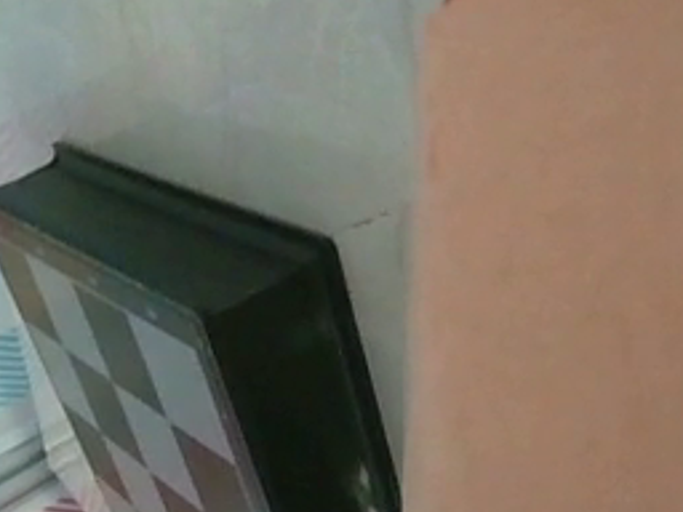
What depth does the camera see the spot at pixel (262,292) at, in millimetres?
275 millimetres

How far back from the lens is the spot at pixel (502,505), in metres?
0.069 metres

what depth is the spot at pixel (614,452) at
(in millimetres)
66 millimetres

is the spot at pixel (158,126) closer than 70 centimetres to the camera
yes

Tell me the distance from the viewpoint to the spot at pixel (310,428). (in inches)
11.6 inches

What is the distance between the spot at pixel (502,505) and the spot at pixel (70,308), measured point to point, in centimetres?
30.8 centimetres

